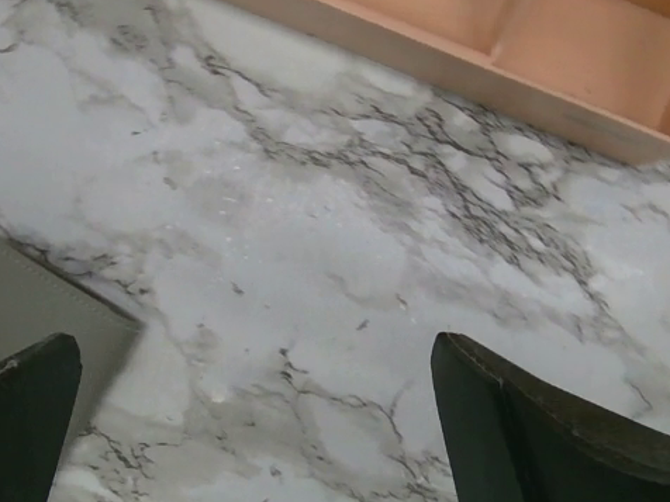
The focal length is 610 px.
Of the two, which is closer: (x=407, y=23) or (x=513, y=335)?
(x=407, y=23)

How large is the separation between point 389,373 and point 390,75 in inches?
4.98

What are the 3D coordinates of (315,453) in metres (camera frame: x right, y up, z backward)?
(-0.009, -0.088, -0.263)

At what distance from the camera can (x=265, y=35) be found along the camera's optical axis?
25.9cm

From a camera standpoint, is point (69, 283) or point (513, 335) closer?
point (69, 283)

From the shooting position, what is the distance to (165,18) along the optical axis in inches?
10.10

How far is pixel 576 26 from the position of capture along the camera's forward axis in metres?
0.261

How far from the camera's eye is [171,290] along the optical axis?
0.259 meters

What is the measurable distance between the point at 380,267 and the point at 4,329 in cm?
15.8

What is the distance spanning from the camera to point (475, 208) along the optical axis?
263 mm

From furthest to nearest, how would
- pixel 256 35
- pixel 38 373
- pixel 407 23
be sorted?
pixel 256 35 → pixel 407 23 → pixel 38 373

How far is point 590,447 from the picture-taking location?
80 millimetres

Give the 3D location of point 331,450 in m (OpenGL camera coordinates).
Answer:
(-0.002, -0.087, -0.263)

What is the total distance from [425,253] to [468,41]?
85 mm

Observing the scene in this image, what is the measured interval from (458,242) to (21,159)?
0.627ft

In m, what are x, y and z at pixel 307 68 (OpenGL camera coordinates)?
(-0.012, 0.077, -0.260)

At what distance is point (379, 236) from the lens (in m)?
0.262

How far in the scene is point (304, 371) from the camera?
26.2cm

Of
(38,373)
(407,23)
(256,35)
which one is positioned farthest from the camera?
(256,35)

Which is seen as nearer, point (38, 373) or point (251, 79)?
point (38, 373)

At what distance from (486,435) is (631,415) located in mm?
187

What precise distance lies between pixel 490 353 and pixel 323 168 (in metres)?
0.148

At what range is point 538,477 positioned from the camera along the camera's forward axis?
92 mm
